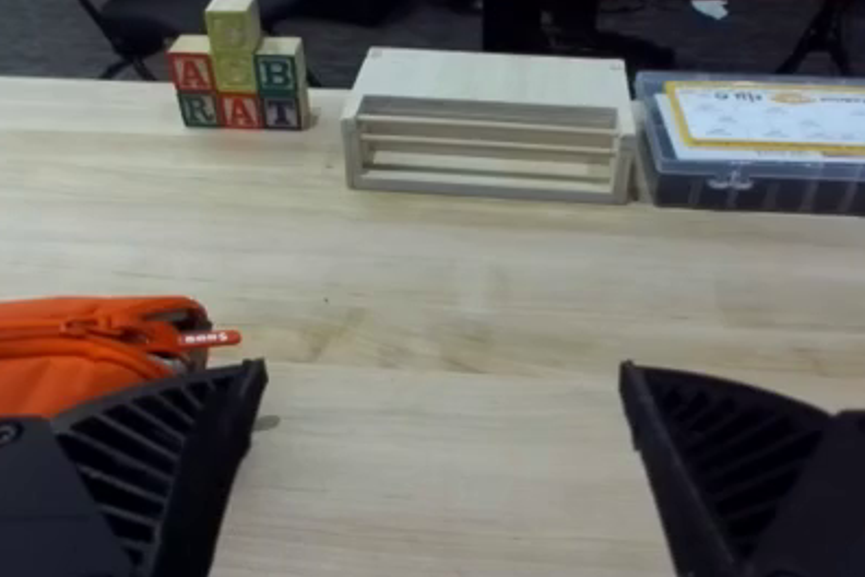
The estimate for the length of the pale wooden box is 18 centimetres.
